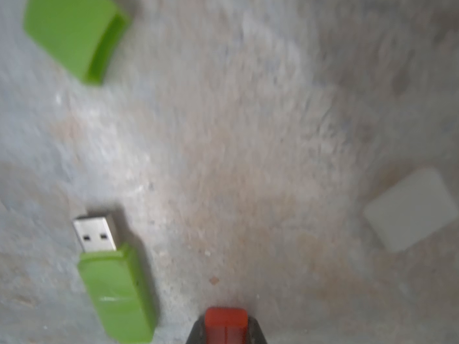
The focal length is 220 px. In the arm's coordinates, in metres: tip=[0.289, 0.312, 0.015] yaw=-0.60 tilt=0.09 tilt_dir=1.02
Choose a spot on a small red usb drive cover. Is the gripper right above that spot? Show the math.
Small red usb drive cover: pixel (225, 330)
Where the gripper would land: (225, 328)
Error right in the image ≈ -0.001 m
Error up in the image ≈ 0.008 m
Image right, in the arm's axes = (cos(yaw), sin(yaw)) = (cos(-0.60), sin(-0.60)) = (0.825, -0.565)
Image up, in the arm's axes = (-sin(yaw), cos(yaw)) = (0.565, 0.825)
Move = error right × image right + error up × image up = -0.001 × (0.825, -0.565) + 0.008 × (0.565, 0.825) = (0.004, 0.007) m
Goal = tip + move = (0.289, 0.312) + (0.004, 0.007) = (0.293, 0.319) m
Length of the move = √(0.004² + 0.007²) = 0.008 m
Lined up (within 0.02 m)? 0.008 < 0.02, so yes
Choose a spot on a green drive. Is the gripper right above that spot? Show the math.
Green drive: pixel (113, 284)
Where the gripper would land: (225, 328)
Error right in the image ≈ -0.041 m
Error up in the image ≈ 0.028 m
Image right, in the arm's axes = (cos(yaw), sin(yaw)) = (cos(-0.60), sin(-0.60)) = (0.825, -0.565)
Image up, in the arm's axes = (-sin(yaw), cos(yaw)) = (0.565, 0.825)
Move = error right × image right + error up × image up = -0.041 × (0.825, -0.565) + 0.028 × (0.565, 0.825) = (-0.018, 0.046) m
Goal = tip + move = (0.289, 0.312) + (-0.018, 0.046) = (0.271, 0.358) m
Length of the move = √((-0.018)² + 0.046²) = 0.049 m
Lined up (within 0.02 m)? 0.049 ≥ 0.02, so no
